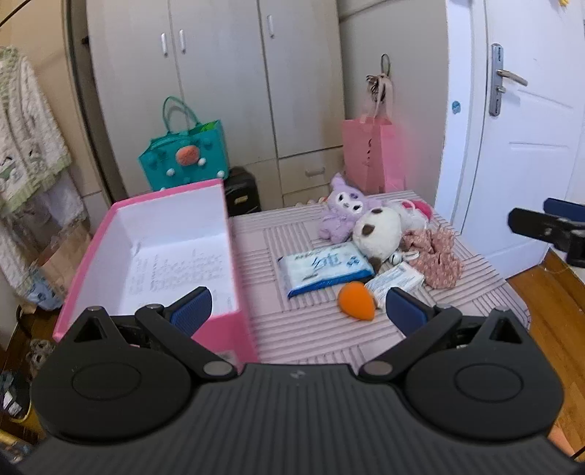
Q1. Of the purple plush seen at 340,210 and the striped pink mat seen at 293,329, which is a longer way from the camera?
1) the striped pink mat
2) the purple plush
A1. 2

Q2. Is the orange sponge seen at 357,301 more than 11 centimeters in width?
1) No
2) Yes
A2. 1

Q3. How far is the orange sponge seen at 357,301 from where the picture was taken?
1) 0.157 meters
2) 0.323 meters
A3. 2

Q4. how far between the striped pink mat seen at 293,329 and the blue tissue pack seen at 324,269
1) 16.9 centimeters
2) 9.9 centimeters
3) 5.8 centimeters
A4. 2

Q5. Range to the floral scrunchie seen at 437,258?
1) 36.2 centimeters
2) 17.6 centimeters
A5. 1

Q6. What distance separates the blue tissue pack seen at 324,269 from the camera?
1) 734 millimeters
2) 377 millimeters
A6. 2

